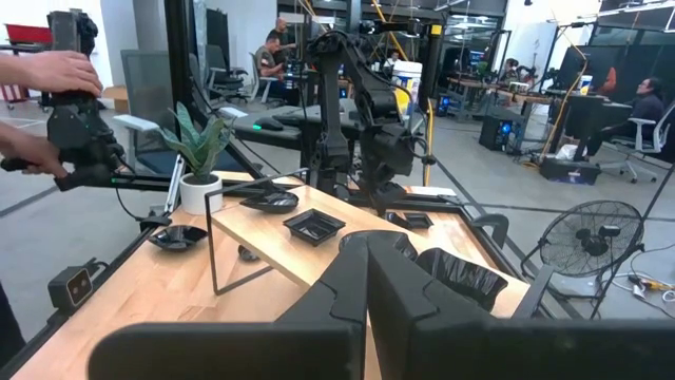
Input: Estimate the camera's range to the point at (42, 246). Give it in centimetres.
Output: 199.8cm.
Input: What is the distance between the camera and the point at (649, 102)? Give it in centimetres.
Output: 346.2cm.
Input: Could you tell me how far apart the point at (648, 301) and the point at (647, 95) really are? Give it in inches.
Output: 101.1in.
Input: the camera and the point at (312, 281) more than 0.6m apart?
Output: No.
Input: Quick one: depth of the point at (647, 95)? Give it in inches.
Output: 136.6in.
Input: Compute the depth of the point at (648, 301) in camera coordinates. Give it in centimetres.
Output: 200.9cm.
